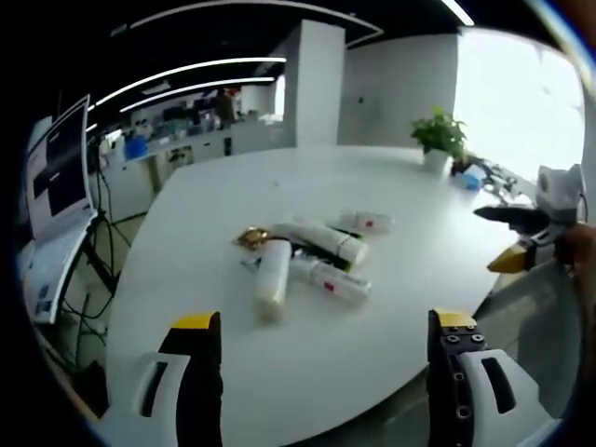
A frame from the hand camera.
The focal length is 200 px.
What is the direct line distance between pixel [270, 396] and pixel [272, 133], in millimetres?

About 1306 millimetres.

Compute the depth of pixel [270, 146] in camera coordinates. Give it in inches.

About 46.6 inches.

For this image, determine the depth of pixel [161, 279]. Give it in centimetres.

About 26.1 centimetres.

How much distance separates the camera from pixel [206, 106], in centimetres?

About 356.4 centimetres.

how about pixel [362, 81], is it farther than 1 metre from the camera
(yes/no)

Yes.

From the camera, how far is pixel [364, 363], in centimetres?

About 18.5 centimetres.

